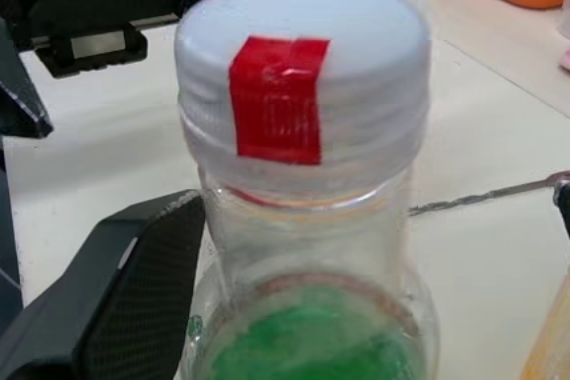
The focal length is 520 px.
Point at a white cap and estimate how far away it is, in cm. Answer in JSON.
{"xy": [376, 67], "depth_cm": 6.2}
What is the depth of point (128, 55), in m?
0.18
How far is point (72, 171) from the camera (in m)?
0.34
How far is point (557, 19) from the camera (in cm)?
55.9
